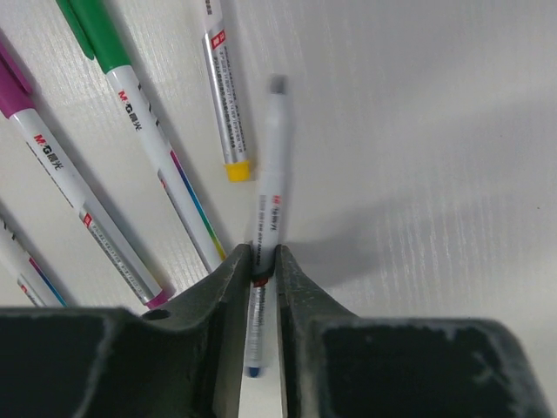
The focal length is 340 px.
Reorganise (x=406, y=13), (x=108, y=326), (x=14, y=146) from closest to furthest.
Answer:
(x=108, y=326)
(x=406, y=13)
(x=14, y=146)

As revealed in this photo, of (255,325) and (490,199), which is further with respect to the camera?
(255,325)

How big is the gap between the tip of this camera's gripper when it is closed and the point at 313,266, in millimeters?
16

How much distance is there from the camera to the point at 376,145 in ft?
0.440

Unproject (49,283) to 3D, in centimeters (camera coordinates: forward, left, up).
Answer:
(15.9, 10.8, -3.4)

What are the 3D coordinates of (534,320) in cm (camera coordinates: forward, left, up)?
(15.1, -11.6, -4.9)

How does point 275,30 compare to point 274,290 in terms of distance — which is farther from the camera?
point 274,290

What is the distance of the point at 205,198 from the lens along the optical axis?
0.145m

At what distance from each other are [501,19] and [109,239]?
172 millimetres

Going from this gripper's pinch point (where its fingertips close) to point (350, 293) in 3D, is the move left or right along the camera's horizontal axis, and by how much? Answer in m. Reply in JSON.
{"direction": "right", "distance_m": 0.032}

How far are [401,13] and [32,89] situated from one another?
14.6 centimetres

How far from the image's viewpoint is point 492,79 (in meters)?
0.124

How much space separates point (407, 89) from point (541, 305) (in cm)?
11.3

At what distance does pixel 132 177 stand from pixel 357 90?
9.8 centimetres

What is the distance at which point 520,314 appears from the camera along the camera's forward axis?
151 mm

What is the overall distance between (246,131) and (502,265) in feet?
0.401

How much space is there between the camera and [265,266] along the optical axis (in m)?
0.148

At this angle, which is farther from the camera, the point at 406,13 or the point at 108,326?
the point at 406,13

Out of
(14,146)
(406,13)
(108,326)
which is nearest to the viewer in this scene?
(108,326)

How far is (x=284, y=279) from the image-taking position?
0.342 feet

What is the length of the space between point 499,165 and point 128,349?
0.145 m

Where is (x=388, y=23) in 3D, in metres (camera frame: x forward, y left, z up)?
(0.121, -0.040, 0.068)

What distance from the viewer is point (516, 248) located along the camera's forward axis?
14.2 centimetres

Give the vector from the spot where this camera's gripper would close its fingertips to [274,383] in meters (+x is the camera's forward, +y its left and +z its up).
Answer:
(0.021, 0.003, -0.068)

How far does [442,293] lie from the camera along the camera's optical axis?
150mm

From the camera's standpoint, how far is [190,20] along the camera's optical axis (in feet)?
0.411

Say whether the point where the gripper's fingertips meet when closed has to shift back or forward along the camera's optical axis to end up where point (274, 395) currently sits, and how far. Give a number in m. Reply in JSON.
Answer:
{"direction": "forward", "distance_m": 0.023}
